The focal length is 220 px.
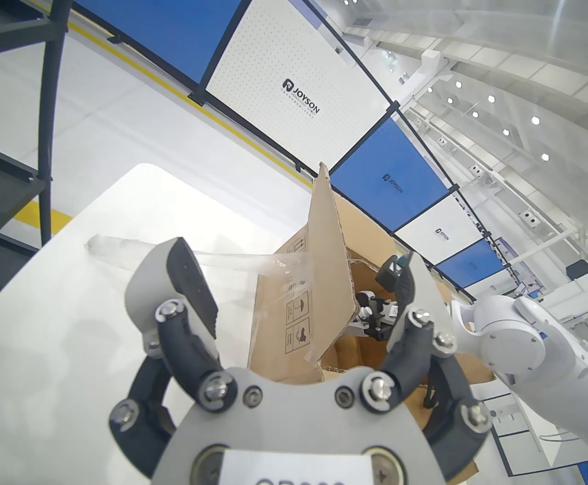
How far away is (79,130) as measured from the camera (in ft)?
3.481

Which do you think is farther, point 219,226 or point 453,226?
point 453,226

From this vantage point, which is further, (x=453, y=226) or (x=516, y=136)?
(x=516, y=136)

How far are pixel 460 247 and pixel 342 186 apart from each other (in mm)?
2319

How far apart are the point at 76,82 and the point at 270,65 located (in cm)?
136.8

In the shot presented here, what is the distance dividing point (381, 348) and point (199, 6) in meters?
2.435

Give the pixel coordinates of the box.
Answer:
[326,276]

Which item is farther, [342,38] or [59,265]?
[342,38]

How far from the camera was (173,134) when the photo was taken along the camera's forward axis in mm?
1522

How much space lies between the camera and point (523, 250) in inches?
186.17

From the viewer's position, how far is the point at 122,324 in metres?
0.273

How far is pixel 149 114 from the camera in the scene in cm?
147.1

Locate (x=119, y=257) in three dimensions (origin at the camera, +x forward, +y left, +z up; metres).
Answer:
(0.306, 0.260, -0.021)

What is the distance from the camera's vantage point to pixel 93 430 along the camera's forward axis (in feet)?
0.673

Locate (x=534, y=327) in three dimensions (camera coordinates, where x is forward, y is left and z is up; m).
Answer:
(0.254, -0.298, -0.108)

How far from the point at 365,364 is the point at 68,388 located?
509 mm

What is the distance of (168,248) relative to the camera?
0.090 m

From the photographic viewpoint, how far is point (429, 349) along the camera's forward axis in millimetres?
74
